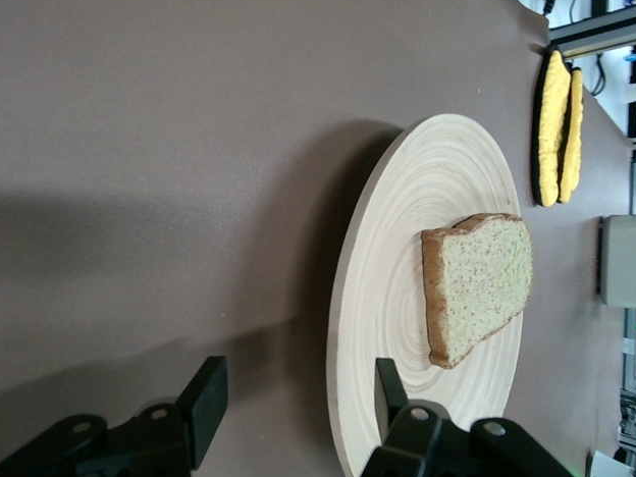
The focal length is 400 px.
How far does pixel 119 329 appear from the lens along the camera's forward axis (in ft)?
0.55

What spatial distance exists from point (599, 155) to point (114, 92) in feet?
3.96

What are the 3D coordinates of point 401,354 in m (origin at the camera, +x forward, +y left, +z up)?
(0.301, -0.064, -0.089)

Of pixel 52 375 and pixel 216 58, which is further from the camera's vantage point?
pixel 216 58

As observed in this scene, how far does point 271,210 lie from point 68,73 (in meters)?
0.11

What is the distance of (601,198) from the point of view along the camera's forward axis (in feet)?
3.52

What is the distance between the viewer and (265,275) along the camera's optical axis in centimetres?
22.3

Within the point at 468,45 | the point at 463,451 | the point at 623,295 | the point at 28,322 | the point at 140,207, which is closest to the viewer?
the point at 463,451

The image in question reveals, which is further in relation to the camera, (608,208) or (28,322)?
(608,208)

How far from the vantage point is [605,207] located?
112.4 centimetres

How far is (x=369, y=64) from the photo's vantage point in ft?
0.95

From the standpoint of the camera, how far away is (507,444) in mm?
97

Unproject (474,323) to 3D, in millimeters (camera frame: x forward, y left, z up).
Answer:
(344, -138, -75)

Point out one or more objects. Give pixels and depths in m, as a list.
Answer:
- plate (403, 298): 0.302 m

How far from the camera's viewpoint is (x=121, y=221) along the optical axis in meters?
0.17

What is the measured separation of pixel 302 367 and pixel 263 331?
42 mm

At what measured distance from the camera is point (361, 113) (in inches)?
11.16

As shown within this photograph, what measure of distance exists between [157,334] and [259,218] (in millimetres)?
79
